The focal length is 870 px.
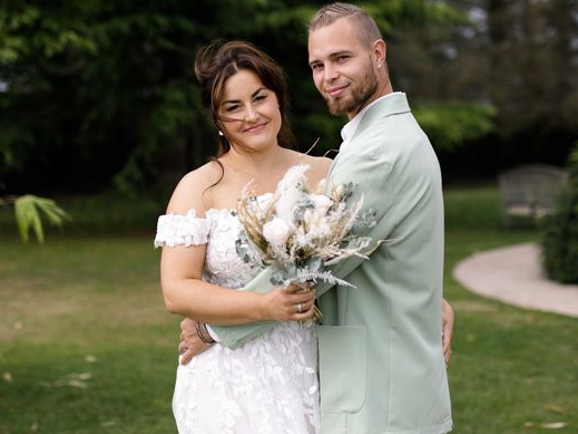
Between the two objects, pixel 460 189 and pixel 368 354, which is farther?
pixel 460 189

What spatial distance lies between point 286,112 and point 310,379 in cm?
95

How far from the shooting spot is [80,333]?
8.60 m

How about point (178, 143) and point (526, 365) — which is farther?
point (178, 143)

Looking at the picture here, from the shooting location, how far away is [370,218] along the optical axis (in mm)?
2190

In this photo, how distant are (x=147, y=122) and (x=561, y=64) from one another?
17.9 m

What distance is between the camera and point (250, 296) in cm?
233

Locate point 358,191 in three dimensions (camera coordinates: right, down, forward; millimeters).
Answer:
(177, -66, 2233)

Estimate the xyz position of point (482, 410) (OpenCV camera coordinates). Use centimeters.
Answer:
(130, 129, 586)

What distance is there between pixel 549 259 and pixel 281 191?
9.26m

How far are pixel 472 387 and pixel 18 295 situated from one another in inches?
248

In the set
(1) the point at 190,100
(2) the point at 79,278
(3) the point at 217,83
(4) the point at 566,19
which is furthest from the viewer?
(4) the point at 566,19

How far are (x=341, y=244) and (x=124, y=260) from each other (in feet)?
38.8

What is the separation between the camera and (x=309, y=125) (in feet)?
56.7

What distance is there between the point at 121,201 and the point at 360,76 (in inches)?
599

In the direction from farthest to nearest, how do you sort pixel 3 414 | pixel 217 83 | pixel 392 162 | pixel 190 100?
pixel 190 100
pixel 3 414
pixel 217 83
pixel 392 162

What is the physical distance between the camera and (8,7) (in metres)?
15.4

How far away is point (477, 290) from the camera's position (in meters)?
10.3

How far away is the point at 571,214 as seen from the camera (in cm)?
1044

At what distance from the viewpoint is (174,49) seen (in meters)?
17.5

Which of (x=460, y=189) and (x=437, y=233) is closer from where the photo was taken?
(x=437, y=233)

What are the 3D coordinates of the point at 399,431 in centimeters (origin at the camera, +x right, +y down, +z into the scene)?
(30, 58, 238)

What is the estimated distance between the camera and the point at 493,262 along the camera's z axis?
12712 mm
